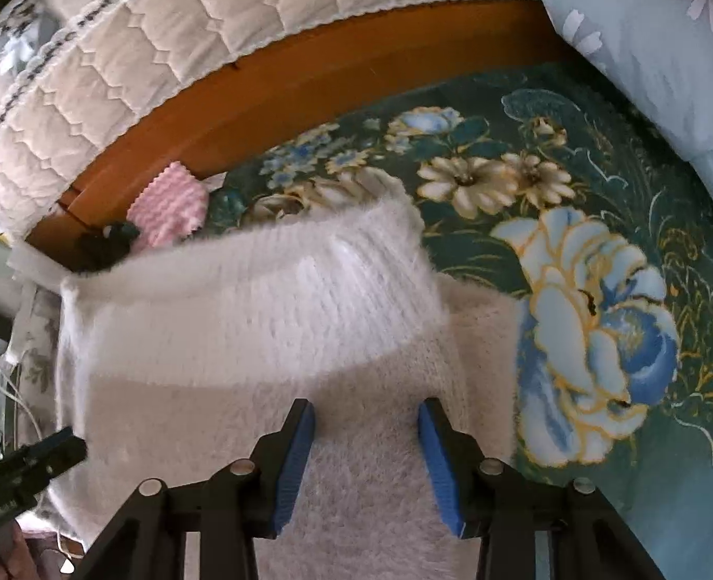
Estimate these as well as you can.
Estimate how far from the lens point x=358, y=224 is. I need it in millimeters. 177mm
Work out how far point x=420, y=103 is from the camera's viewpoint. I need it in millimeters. 346mm
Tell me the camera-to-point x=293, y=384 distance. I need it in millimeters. 143mm
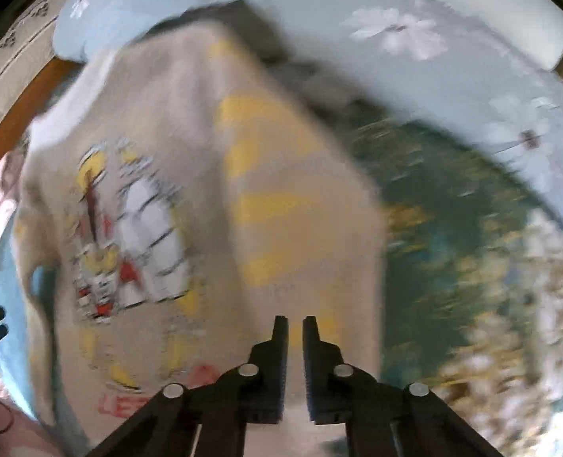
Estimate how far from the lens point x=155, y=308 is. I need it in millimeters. 170mm
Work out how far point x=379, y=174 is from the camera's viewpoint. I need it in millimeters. 210mm
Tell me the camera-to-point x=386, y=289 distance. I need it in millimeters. 173mm
